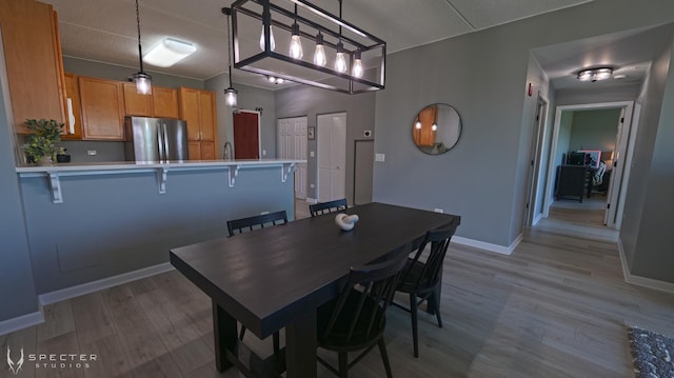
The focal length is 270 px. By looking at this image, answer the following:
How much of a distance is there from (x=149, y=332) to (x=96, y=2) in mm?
3322

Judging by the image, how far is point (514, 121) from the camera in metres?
3.23

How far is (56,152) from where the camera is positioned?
90.0 inches

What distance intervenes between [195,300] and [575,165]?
8616 millimetres

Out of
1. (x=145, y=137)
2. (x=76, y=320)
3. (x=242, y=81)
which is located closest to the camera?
(x=76, y=320)

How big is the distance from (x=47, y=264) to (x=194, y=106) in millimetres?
3955

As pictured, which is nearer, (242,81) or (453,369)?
(453,369)

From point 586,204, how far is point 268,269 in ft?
26.9

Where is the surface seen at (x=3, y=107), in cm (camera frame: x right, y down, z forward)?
(-219, -53, 180)

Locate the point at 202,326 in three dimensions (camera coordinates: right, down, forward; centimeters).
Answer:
(-99, 101, 202)

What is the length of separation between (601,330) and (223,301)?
8.75 ft

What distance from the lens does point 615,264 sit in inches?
125

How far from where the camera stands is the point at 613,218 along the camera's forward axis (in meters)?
4.64

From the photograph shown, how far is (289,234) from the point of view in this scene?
1.81 meters

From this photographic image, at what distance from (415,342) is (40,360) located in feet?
7.59

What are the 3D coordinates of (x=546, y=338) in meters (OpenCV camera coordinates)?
(1.48, 1.06, 1.94)

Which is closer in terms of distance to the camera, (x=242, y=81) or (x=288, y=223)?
(x=288, y=223)

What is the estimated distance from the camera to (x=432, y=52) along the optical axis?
3752 mm

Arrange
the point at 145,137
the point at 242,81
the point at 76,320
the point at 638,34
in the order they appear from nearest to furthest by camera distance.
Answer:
the point at 76,320 → the point at 638,34 → the point at 145,137 → the point at 242,81

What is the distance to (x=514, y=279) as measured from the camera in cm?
280

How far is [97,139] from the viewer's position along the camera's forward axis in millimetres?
4691

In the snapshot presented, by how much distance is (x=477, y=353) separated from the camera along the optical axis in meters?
1.80

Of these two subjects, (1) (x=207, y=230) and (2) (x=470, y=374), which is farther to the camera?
(1) (x=207, y=230)
